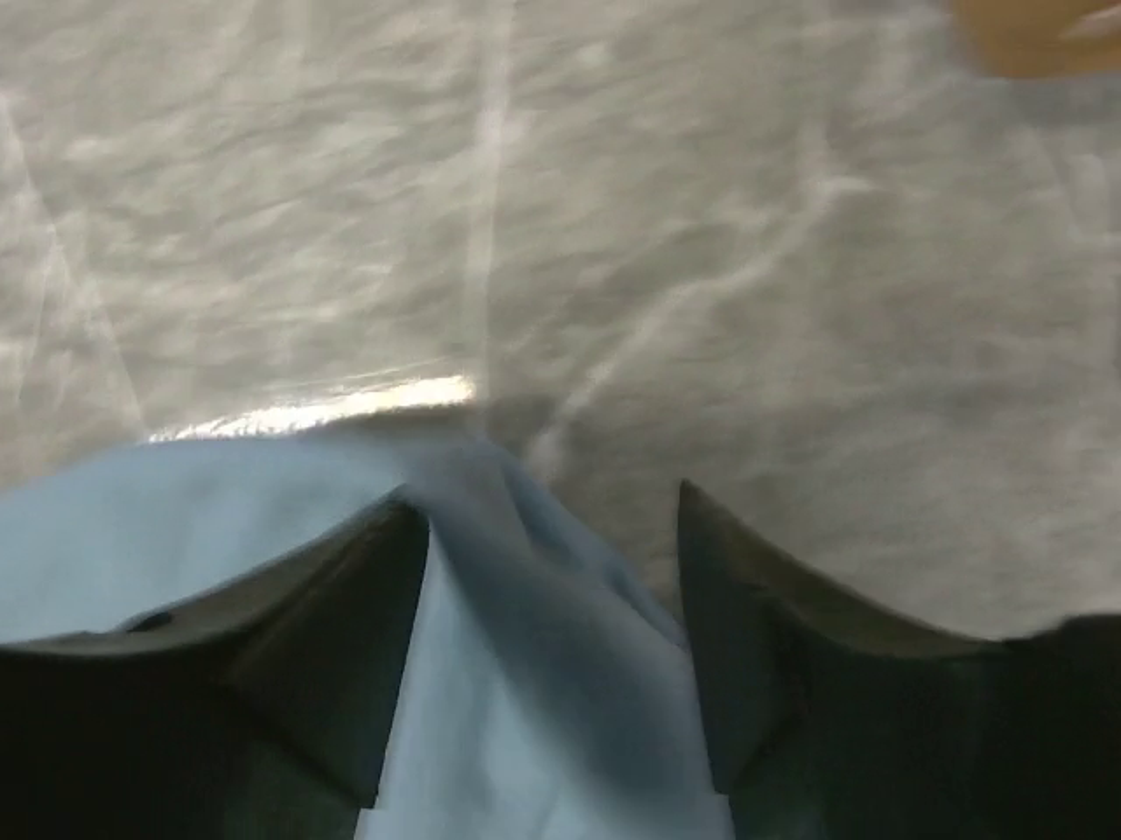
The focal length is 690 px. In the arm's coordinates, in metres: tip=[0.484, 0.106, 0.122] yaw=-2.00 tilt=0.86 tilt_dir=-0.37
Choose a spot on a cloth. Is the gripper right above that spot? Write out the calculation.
Cloth: pixel (547, 725)
Where the gripper would land: (583, 461)
Offset right in the picture ≈ -0.012 m
Offset up in the picture ≈ -0.094 m
Picture right, in the arm's axes = (cos(yaw), sin(yaw)) = (cos(-2.00), sin(-2.00)) = (-0.416, -0.909)
Picture up, in the arm's axes = (-sin(yaw), cos(yaw)) = (0.909, -0.416)
Move = offset right × picture right + offset up × picture up = -0.012 × (-0.416, -0.909) + (-0.094) × (0.909, -0.416) = (-0.080, 0.050) m
New position = tip + move = (0.484, 0.106) + (-0.080, 0.050) = (0.404, 0.156) m
Length of the move = √((-0.080)² + 0.050²) = 0.094 m
Lined up (within 0.02 m)? 0.094 ≥ 0.02, so no
